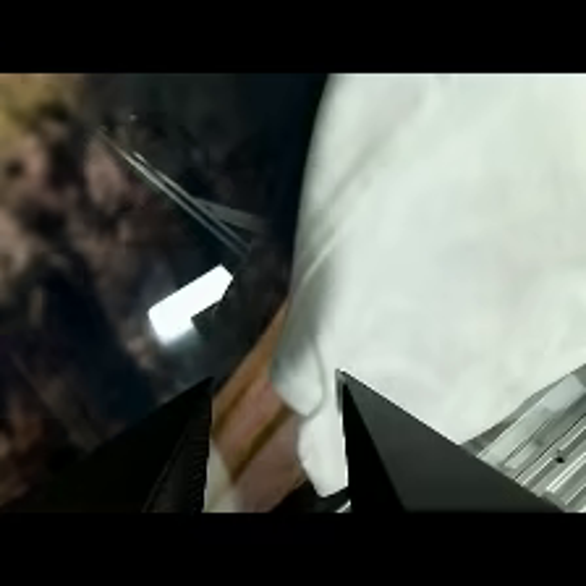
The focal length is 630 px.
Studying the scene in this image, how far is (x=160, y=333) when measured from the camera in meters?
0.19

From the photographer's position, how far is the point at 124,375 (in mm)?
188

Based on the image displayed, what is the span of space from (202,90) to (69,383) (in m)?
0.09

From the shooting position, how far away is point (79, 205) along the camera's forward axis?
15.2cm

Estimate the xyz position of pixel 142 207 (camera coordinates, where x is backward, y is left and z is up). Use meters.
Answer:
(-0.162, 0.034, 0.025)

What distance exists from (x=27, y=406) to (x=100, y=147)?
0.248ft

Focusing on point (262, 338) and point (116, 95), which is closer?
point (116, 95)

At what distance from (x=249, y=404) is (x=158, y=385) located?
4.4cm

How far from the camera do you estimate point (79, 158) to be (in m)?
0.15

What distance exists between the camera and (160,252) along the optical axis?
173mm

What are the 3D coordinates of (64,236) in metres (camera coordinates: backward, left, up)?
(-0.154, 0.051, 0.016)

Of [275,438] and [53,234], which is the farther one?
[275,438]

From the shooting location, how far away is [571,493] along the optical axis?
1.588ft

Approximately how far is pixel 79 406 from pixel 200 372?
0.133 ft

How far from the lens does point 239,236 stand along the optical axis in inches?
7.31

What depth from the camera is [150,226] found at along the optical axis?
0.545ft

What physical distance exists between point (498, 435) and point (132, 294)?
29.9cm

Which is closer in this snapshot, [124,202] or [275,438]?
[124,202]

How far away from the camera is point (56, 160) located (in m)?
0.14

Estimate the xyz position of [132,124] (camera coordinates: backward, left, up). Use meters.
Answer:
(-0.149, 0.033, 0.043)

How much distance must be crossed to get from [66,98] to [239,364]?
0.11 metres
